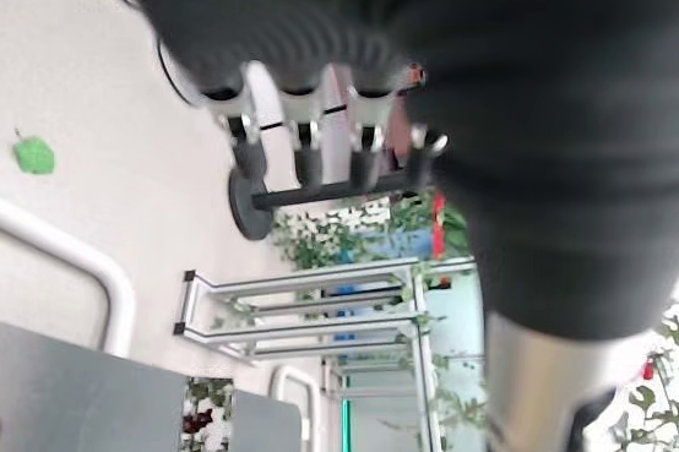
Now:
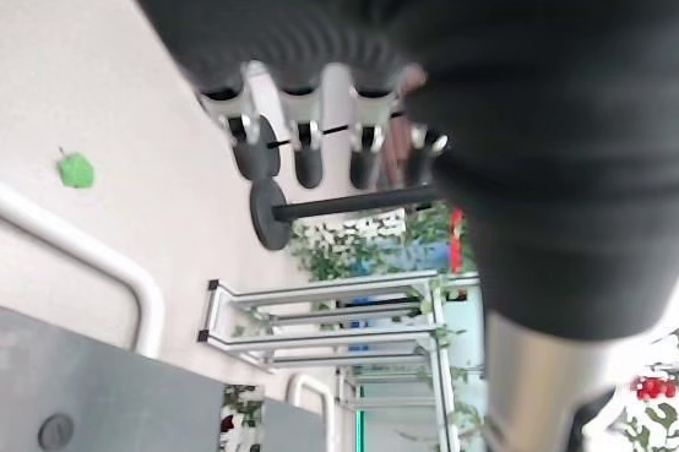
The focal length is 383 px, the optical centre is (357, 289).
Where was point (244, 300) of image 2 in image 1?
[223, 291]
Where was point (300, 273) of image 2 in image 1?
[283, 263]
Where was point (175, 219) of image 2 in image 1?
[146, 207]
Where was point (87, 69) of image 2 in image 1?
[45, 47]
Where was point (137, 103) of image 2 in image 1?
[102, 84]
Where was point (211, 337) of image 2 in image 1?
[188, 330]
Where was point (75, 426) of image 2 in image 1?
[3, 426]
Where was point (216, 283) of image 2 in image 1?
[192, 274]
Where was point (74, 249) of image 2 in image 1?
[33, 238]
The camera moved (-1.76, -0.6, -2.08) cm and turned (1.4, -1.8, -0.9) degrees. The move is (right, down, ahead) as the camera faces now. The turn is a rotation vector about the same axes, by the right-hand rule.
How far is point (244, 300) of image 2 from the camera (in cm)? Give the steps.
In image 1: (223, 291)
Lens distortion: small
With the camera's turn undone = (223, 291) rotated by (-1.4, 1.8, 0.9) degrees = (236, 298)
Shift in x = 236 - 244 = -8 px, too small to triangulate
Estimated depth ~ 107.7 cm
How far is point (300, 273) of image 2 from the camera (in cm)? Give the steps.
In image 1: (283, 263)
Lens distortion: small
With the camera's turn undone = (283, 263) rotated by (-1.4, 1.8, 0.9) degrees = (296, 271)
Shift in x = 296 - 300 = -4 px, too small to triangulate
Estimated depth ~ 159.2 cm
